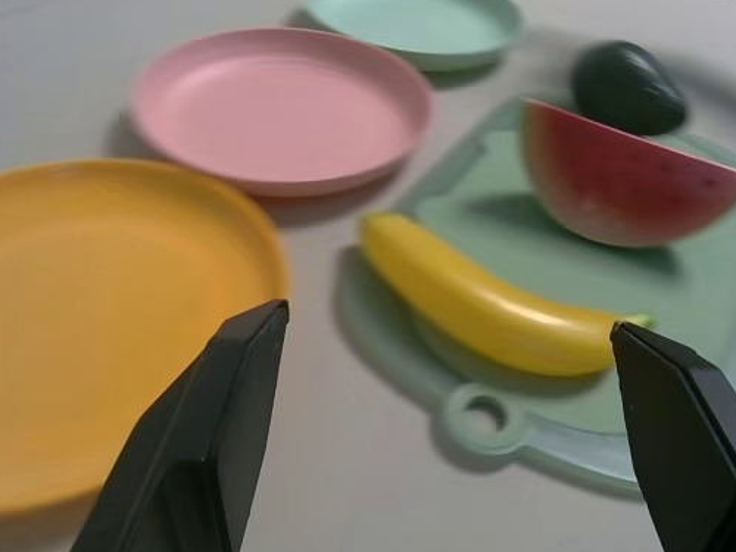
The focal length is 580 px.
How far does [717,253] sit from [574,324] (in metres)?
0.151

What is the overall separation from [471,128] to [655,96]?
12.9 centimetres

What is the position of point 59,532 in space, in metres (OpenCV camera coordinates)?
(-0.116, 0.097, 0.221)

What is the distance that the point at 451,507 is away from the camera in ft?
0.770

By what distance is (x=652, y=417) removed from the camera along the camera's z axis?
0.102 m

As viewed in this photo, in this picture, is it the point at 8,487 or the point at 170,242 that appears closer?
the point at 8,487

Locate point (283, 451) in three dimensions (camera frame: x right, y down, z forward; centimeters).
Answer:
(-3.6, 7.5, 24.9)

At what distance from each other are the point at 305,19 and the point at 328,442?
1.332ft

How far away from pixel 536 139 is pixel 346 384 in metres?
0.172

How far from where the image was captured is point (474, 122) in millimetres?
434

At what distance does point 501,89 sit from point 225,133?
0.224 m

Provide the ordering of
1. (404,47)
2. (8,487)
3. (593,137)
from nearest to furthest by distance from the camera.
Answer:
(8,487), (593,137), (404,47)

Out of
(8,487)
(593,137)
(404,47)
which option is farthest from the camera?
(404,47)

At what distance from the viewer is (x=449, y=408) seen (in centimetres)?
25.9

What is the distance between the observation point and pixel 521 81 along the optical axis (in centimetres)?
48.3

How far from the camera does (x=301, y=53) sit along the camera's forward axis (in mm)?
460

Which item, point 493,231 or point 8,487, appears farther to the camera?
point 493,231

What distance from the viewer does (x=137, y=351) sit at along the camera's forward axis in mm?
275

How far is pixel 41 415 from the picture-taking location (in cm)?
25.0

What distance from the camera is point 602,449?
0.821 ft

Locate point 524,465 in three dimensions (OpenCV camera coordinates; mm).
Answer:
(68, 83, 246)

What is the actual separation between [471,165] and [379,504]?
0.786 ft

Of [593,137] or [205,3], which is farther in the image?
[205,3]
